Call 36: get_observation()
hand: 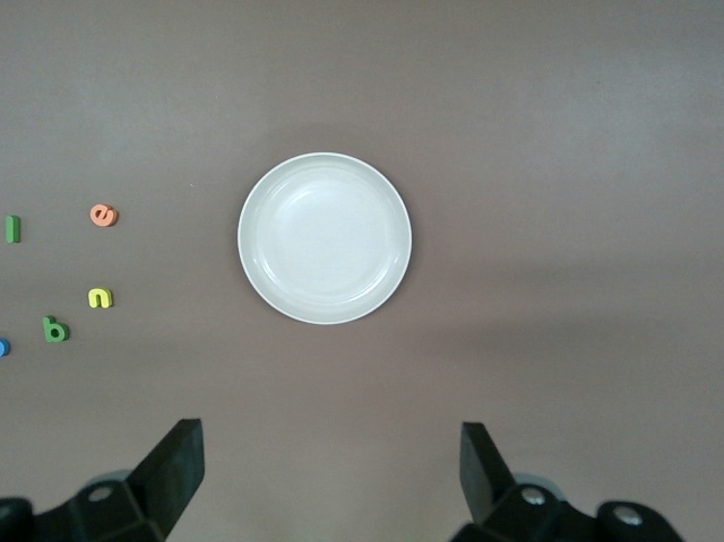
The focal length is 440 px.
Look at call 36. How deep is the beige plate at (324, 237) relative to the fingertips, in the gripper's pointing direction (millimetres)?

367 millimeters

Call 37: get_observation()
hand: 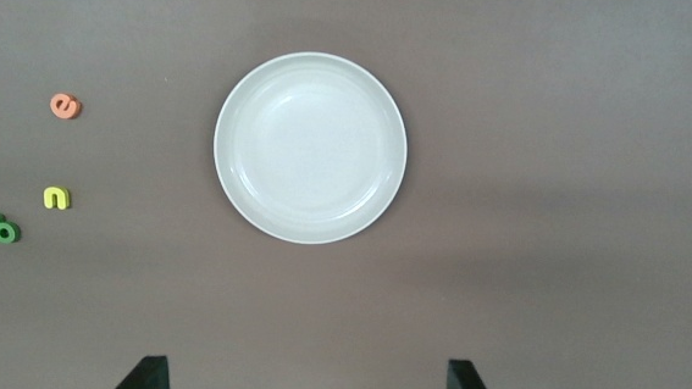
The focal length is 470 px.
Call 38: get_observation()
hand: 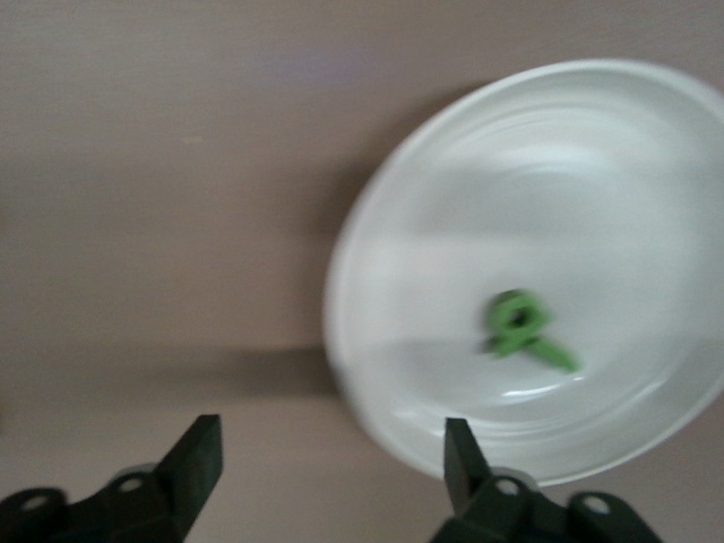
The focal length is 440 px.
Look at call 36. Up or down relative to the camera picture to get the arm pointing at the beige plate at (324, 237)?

Up

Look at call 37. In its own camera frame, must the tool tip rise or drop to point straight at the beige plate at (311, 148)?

Up

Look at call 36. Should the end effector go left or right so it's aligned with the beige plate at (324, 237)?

Left

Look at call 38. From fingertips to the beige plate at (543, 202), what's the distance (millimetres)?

132 millimeters

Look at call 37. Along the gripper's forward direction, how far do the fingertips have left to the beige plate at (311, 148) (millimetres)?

353 millimeters

